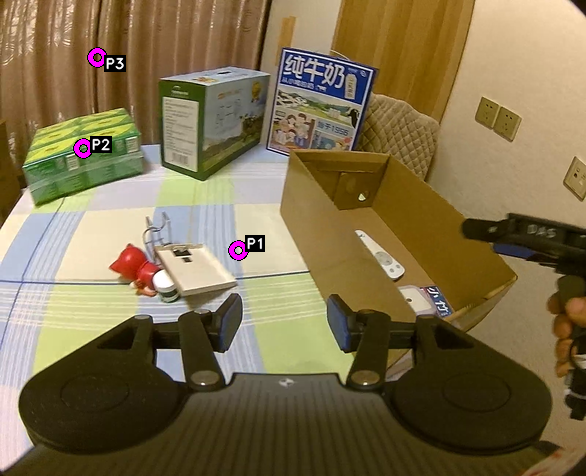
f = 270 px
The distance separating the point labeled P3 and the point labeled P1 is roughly 53.5 inches.
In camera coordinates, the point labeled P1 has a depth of 16.2 inches.
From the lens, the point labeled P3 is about 35.8 inches away.
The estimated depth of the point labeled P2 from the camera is 15.7 inches.
